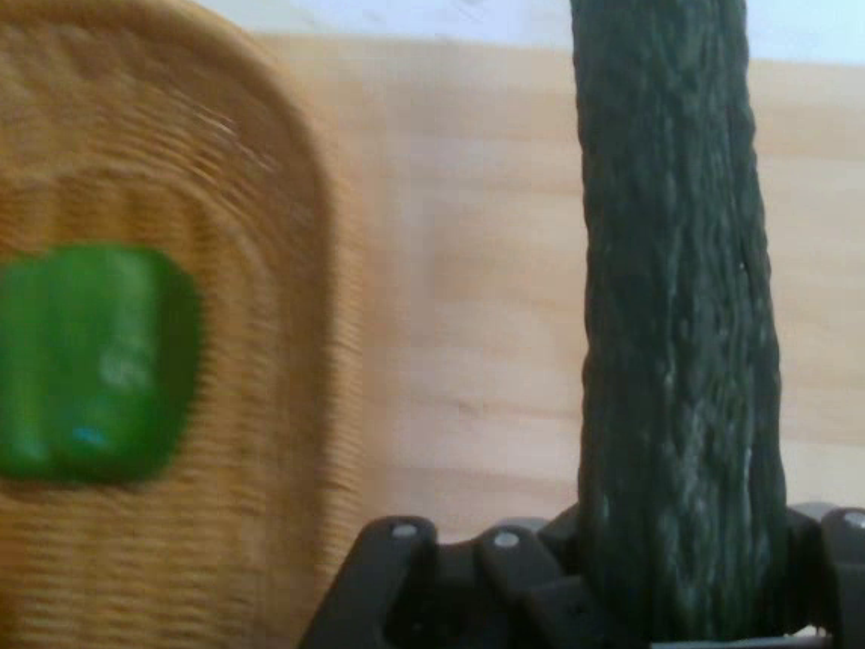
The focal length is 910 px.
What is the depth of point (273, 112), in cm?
34.5
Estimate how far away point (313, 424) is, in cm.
33.7
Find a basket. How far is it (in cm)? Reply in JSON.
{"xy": [169, 592], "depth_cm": 32.9}
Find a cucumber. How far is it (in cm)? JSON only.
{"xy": [683, 482], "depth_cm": 13.9}
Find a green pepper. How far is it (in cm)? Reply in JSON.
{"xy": [98, 317], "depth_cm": 31.4}
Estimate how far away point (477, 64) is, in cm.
39.0
